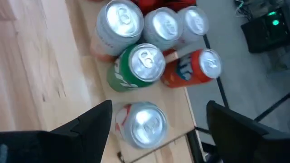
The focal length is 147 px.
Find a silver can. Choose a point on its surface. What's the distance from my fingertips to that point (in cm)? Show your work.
Where the fingertips would meet: pixel (160, 107), depth ≈ 10.9 cm
Silver can: pixel (141, 123), depth ≈ 19.7 cm
Ahead = object depth − fingertip depth = 19.7 − 10.9 = 8.8 cm
Right of the fingertips ≈ -1.7 cm
Down from the fingertips ≈ 3.6 cm
Total distance = √(ahead² + right² + down²) = √(8.8² + (-1.7)² + 3.6²) = 9.7 cm
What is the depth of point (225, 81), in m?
1.827
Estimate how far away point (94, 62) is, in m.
0.339
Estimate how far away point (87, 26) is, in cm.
31.4
